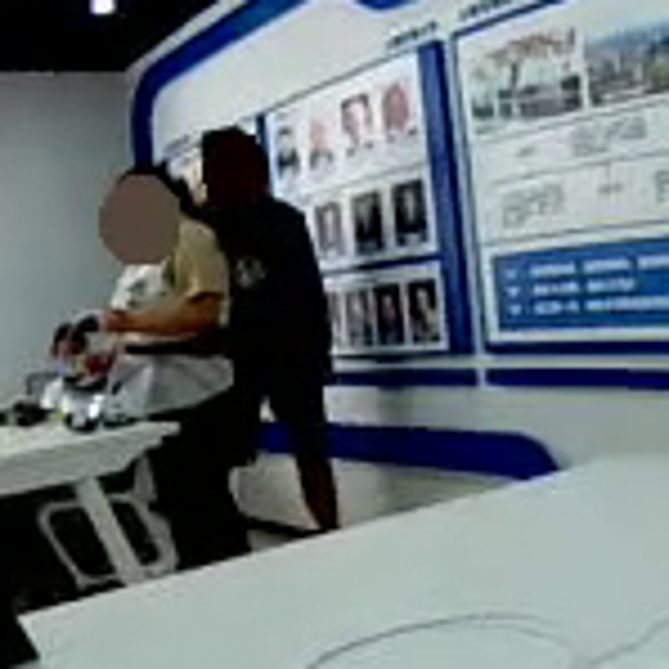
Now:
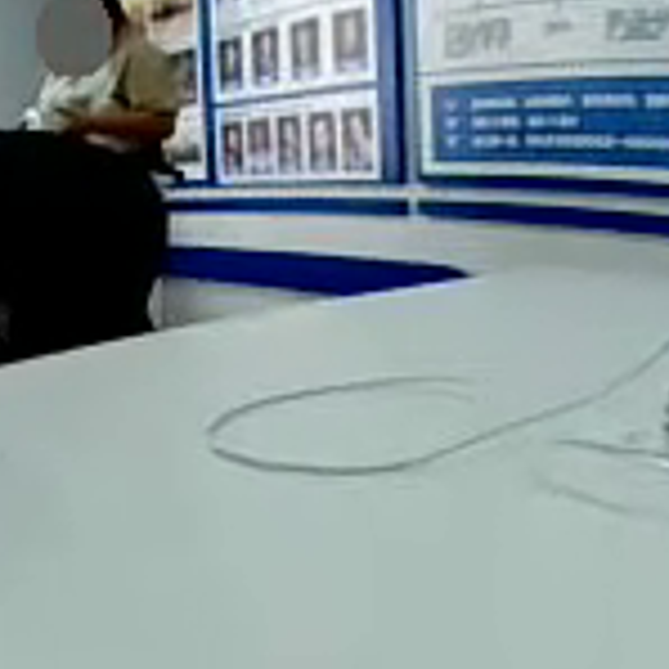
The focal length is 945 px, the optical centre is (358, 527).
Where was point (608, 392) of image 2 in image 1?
[660, 629]
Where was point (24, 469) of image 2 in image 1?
out of view
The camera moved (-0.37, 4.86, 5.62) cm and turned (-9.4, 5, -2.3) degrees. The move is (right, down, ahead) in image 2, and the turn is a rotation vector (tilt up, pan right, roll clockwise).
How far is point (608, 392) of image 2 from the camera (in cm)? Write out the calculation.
Match in image 1: (660, 629)
Lens distortion: too large to triangulate
Depth by eye ≈ 56.5 cm
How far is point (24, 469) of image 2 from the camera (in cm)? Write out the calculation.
Match in image 1: out of view, so can't triangulate
Depth by eye ≈ 46.9 cm
